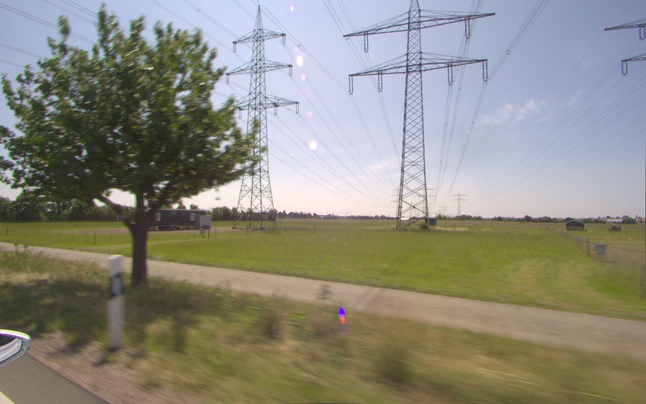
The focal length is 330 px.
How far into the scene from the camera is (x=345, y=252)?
67.2 ft

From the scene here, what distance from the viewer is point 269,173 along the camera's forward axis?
65915 mm

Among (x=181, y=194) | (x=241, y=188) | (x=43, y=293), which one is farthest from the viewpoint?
(x=241, y=188)

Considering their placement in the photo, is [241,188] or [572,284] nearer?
[572,284]

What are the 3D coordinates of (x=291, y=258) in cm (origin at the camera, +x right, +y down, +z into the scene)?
(-168, 254, 1732)

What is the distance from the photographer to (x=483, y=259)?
61.2 ft

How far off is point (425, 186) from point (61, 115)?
2021 inches

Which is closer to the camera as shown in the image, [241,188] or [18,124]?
[18,124]

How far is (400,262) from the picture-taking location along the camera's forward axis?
1652cm

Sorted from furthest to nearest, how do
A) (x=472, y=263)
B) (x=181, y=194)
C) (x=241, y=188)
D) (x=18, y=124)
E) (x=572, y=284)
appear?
(x=241, y=188) → (x=472, y=263) → (x=572, y=284) → (x=181, y=194) → (x=18, y=124)

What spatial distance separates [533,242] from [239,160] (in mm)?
29116

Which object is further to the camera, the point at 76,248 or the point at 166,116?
the point at 76,248

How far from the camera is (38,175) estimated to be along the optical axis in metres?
6.89

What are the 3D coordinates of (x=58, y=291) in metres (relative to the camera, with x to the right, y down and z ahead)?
(-5.10, 1.54, 6.36)

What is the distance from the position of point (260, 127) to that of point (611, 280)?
1394 cm

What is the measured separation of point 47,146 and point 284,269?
9.61m

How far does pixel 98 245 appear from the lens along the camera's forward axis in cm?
2611

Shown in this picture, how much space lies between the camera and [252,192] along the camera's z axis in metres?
67.3

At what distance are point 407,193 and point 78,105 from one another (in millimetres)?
50346

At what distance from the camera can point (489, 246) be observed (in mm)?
25371

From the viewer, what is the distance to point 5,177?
7526 mm

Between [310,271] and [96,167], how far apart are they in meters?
8.88

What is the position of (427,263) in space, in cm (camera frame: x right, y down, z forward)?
(486, 247, 1547)
